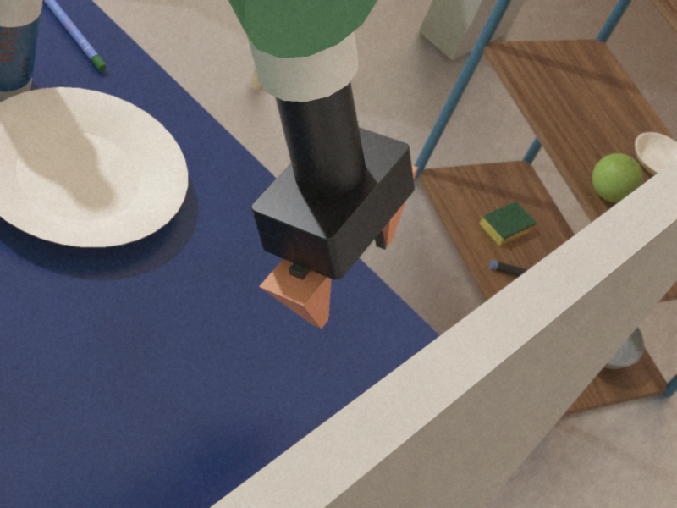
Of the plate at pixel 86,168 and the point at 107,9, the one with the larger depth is the point at 107,9.
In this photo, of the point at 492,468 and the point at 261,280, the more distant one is the point at 261,280.
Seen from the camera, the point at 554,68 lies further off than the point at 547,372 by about 1.311 m.
